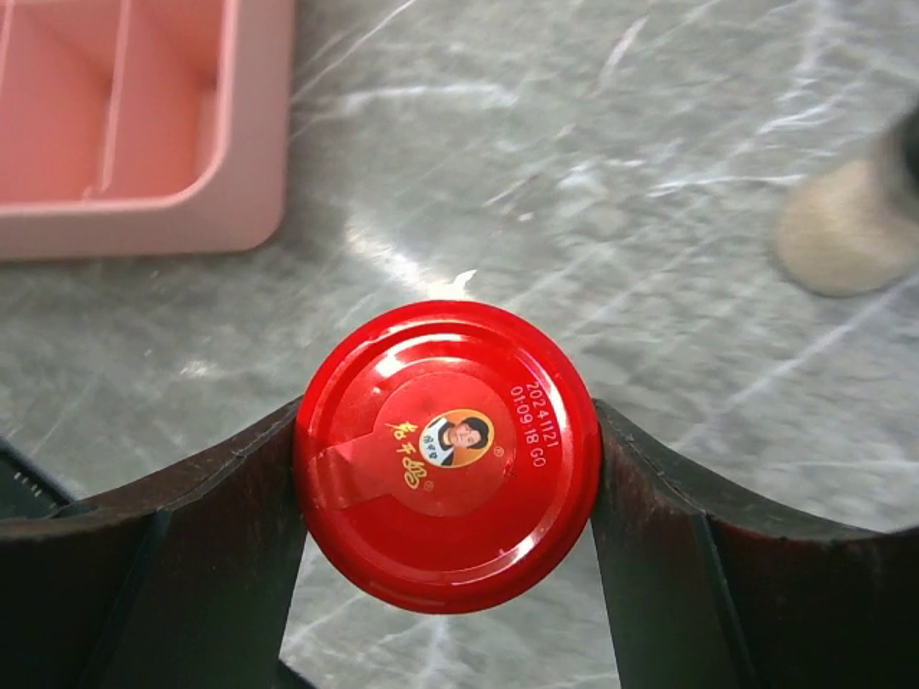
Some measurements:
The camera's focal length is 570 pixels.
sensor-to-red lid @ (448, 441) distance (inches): 4.6
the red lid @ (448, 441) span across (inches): 2.6
